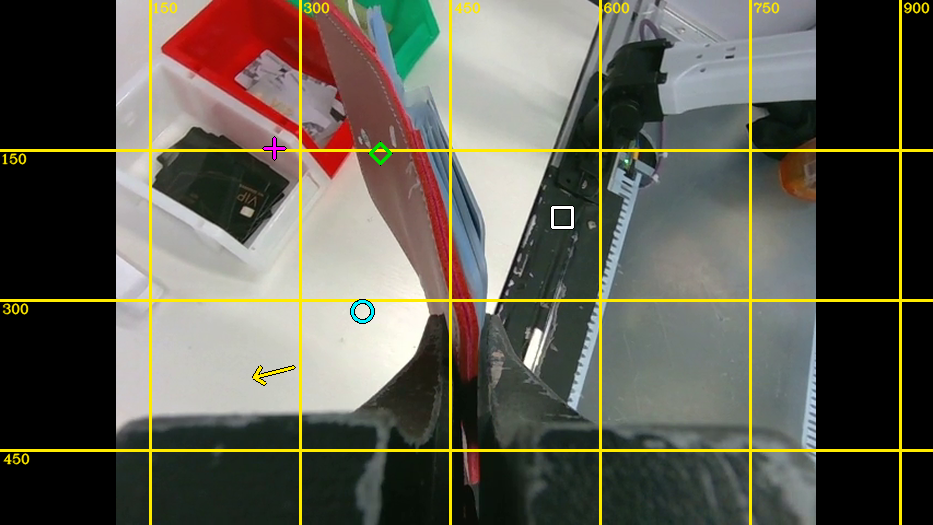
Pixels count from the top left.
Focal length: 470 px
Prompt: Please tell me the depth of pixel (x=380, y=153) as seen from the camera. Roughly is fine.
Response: 146 millimetres

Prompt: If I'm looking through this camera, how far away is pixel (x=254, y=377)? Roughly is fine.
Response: 455 millimetres

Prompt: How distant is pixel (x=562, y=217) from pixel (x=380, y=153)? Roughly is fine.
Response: 479 millimetres

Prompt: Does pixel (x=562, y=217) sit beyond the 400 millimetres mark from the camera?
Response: Yes

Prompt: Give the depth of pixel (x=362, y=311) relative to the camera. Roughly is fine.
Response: 500 millimetres

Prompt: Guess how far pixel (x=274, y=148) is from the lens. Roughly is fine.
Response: 464 millimetres

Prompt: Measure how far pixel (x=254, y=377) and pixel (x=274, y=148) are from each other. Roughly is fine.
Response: 223 millimetres

